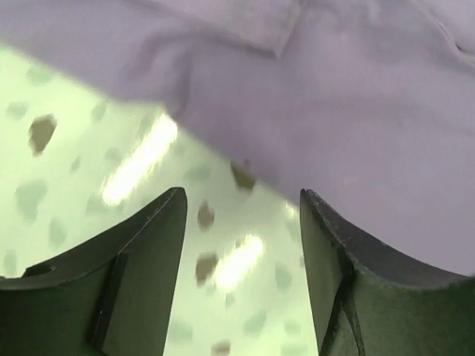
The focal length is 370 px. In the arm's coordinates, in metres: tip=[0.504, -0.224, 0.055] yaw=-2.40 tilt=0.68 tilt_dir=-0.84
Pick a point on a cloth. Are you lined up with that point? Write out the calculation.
Cloth: pixel (381, 109)
Going straight down, the gripper lands at: (243, 171)
Offset right in the picture ≈ 0.069 m
Offset up in the picture ≈ 0.031 m
Picture right, in the arm's axes = (cos(yaw), sin(yaw)) = (cos(-2.40), sin(-2.40)) = (-0.737, -0.675)
Picture up, in the arm's axes = (-sin(yaw), cos(yaw)) = (0.675, -0.737)
Move = offset right × picture right + offset up × picture up = 0.069 × (-0.737, -0.675) + 0.031 × (0.675, -0.737) = (-0.030, -0.069) m
New position = tip + move = (0.504, -0.224) + (-0.030, -0.069) = (0.474, -0.293) m
Length of the move = √((-0.030)² + (-0.069)²) = 0.075 m
Lined up (within 0.02 m)? 0.075 ≥ 0.02, so no
